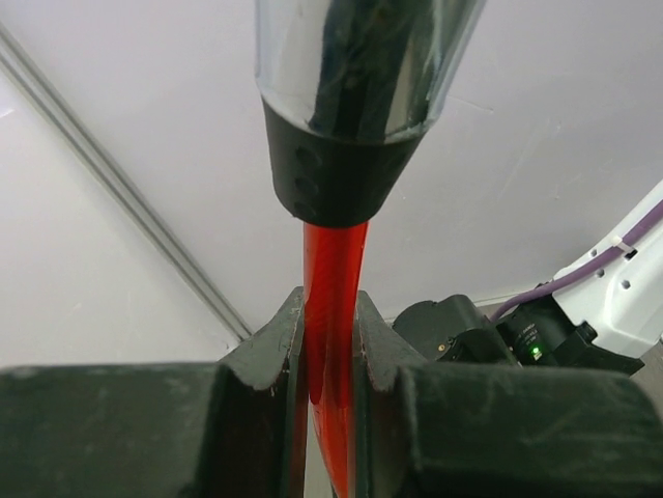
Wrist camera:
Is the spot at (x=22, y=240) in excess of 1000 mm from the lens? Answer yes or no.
no
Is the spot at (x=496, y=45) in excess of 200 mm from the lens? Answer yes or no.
yes
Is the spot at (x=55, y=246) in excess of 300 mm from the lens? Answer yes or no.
yes
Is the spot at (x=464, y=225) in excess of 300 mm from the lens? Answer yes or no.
yes
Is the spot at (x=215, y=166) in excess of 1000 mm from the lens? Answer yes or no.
no
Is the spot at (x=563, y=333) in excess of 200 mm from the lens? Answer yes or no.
yes
